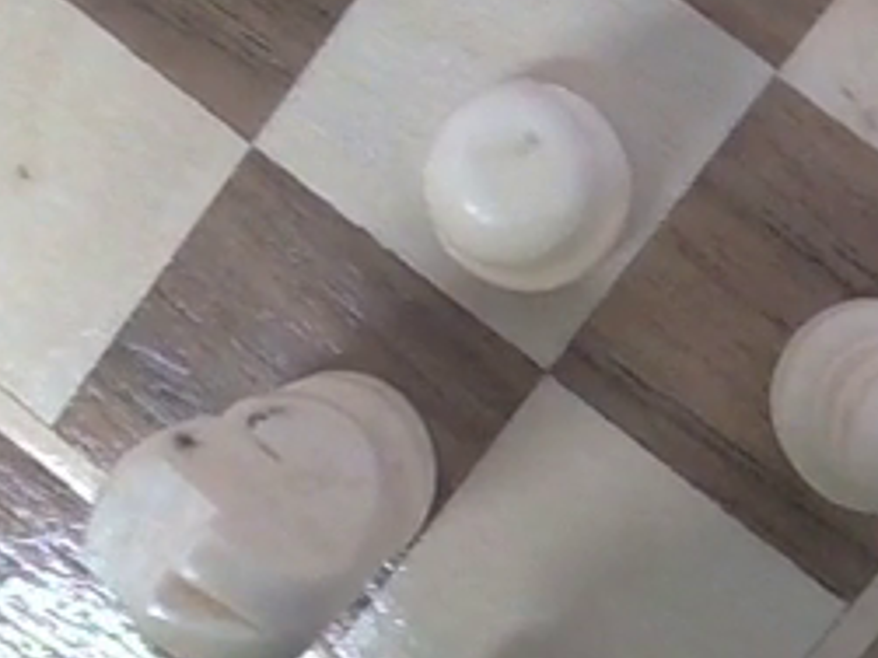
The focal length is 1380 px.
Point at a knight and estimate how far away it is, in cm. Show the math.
Position in the image: (257, 512)
Edges: (186, 422), (352, 602)
Apparent size = sqrt((352 - 186)^2 + (602 - 422)^2) = 245 px
Real size ≈ 1.5 cm
Distance from the camera = focal length * real size / apparent size = 1380 * 1.5 / 245 = 8.4 cm
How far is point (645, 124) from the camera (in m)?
0.109
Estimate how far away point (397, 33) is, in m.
0.111
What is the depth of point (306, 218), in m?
0.113
